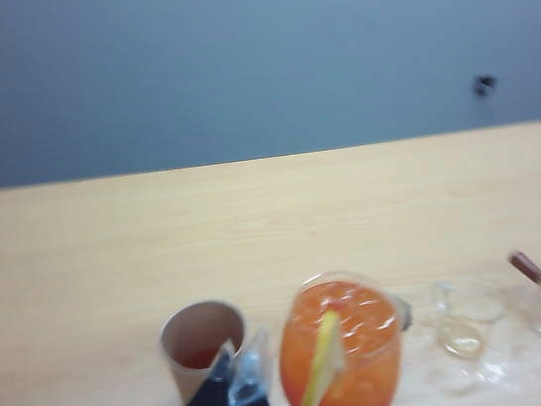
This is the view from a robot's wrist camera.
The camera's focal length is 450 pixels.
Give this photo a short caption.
Orange drink and cups on a table
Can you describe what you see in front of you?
A pale wooden table stands against a plain blue-grey background. Near the bottom of the view are a glass filled with something orange, a paper-like cup and, to the right, a small clear glass. The picture is rather blurry, and something pale and yellowish shows in front of the orange glass.
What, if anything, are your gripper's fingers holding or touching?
Can't tell for sure; possibly the orange glass
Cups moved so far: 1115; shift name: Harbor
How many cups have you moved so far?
I have moved 1115 cups so far.
please estimate depth for the cup at pixel <195, 335>
421 mm
